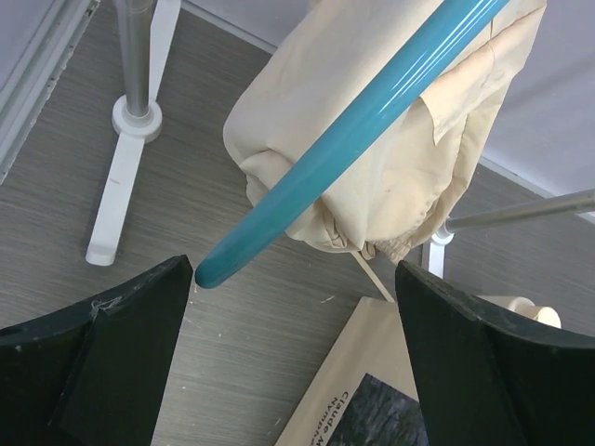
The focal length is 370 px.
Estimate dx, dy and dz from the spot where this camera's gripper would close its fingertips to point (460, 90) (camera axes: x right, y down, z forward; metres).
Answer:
(0.123, -0.116, 0.119)

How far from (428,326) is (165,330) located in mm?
87

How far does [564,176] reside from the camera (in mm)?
688

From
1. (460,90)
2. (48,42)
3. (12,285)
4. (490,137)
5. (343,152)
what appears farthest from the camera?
(490,137)

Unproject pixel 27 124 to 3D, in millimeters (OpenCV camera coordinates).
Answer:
(-321, -119, 428)

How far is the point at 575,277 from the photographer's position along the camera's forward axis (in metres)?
0.722

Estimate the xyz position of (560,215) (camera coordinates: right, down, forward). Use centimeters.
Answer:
(30.7, -1.1, 42.0)

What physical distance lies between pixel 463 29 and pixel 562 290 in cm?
79.3

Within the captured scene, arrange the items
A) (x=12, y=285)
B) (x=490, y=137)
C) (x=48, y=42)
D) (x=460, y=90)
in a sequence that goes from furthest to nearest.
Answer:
(x=490, y=137) → (x=48, y=42) → (x=12, y=285) → (x=460, y=90)

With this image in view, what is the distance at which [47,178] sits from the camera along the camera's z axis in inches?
16.70

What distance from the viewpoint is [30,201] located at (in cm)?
41.4

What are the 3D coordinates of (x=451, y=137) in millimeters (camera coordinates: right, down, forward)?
(163, -92, 384)

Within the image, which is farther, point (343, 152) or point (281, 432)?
point (281, 432)

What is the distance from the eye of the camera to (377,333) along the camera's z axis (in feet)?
1.532

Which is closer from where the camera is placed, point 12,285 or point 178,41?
point 12,285

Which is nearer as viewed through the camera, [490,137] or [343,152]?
[343,152]

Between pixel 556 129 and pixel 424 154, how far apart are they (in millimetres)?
341

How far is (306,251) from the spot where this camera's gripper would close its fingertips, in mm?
378

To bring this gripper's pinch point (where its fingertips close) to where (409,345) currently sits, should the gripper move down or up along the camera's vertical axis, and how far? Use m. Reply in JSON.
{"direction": "down", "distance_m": 0.027}

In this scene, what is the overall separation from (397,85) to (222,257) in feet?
0.253

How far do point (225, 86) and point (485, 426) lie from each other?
1.725 feet

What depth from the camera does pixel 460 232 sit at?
24.94 inches

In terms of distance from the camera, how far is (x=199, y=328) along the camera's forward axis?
0.458m

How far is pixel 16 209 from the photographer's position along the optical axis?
0.408 meters

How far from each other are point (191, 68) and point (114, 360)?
1.646 feet

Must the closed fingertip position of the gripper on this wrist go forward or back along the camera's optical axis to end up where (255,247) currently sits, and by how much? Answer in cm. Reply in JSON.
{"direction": "back", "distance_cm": 2.8}

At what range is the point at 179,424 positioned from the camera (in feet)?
1.419
